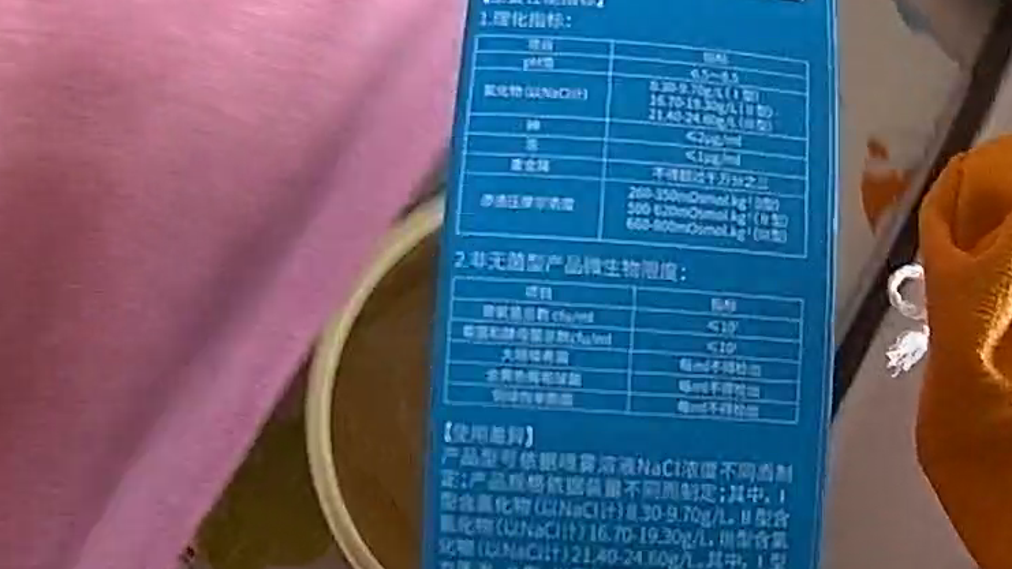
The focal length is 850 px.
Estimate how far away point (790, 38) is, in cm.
9.5
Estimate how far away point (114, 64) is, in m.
0.179
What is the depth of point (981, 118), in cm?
82.9
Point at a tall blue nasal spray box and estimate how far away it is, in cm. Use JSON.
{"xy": [627, 449], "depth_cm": 9.6}
